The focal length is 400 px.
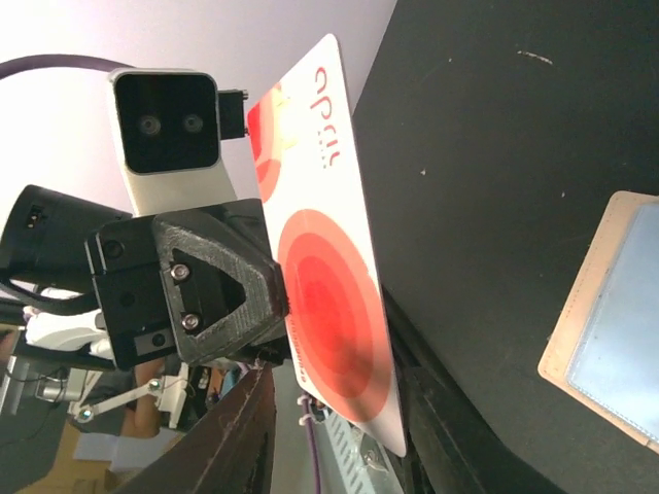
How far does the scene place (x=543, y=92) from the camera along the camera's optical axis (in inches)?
10.68

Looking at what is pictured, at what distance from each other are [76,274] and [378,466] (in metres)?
0.27

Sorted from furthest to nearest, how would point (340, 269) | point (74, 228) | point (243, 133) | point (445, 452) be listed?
1. point (74, 228)
2. point (243, 133)
3. point (340, 269)
4. point (445, 452)

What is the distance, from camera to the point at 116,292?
172 millimetres

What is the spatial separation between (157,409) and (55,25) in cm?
122.3

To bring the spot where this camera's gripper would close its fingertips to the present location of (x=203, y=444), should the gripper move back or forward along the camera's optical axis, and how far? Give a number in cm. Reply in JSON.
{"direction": "back", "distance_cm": 3.7}

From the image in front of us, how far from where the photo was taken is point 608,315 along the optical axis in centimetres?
19.4

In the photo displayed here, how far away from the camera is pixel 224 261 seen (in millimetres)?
131

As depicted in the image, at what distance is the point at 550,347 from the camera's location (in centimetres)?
22.0

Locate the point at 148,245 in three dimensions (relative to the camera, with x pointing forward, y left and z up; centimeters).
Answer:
(17.0, 7.5, 0.1)

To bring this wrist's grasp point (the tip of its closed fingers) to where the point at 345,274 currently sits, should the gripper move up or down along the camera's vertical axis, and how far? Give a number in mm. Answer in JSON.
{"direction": "up", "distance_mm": 28}

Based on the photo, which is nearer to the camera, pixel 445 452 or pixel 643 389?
pixel 445 452

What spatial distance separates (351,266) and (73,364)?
0.49 meters

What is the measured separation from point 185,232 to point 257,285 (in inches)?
1.69

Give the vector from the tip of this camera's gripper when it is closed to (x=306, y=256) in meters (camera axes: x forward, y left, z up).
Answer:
(0.007, 0.008, 0.031)

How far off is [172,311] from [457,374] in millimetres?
204

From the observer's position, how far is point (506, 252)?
268mm

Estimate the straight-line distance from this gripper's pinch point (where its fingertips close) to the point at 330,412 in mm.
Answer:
369

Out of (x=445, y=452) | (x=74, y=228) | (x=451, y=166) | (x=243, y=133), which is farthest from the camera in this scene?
(x=451, y=166)

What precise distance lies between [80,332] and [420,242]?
340 mm

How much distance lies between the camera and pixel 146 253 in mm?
171

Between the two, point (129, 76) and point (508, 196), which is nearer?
point (129, 76)

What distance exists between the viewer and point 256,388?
0.08 metres

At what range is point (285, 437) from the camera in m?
0.53

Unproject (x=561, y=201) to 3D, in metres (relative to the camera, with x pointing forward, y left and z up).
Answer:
(0.238, -0.141, 0.028)

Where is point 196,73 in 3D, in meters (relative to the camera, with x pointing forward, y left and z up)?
(0.173, 0.056, 0.075)
